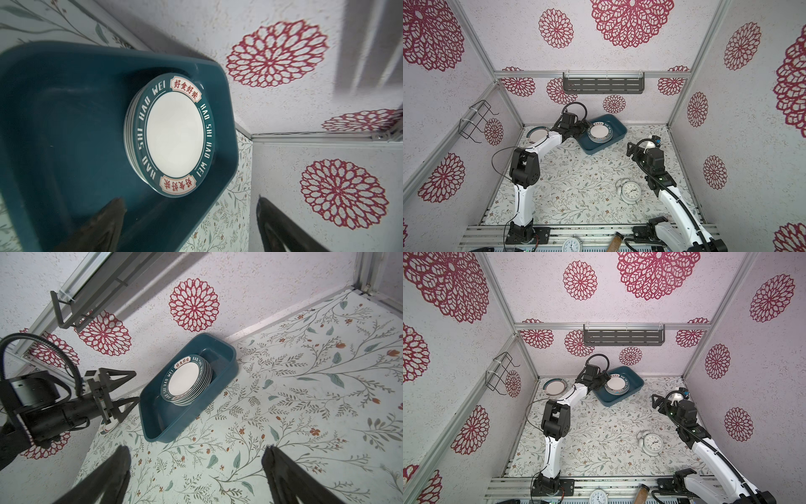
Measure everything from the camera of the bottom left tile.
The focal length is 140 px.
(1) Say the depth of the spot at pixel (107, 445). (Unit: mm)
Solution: 606 mm.
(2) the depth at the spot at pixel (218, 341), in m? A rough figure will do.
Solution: 0.46 m.
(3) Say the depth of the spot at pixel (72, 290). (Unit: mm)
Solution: 416 mm.
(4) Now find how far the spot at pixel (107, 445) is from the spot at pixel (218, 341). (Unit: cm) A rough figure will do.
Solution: 62 cm.
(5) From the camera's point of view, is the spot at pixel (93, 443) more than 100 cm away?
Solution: No.
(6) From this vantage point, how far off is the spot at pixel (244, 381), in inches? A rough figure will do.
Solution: 16 in.
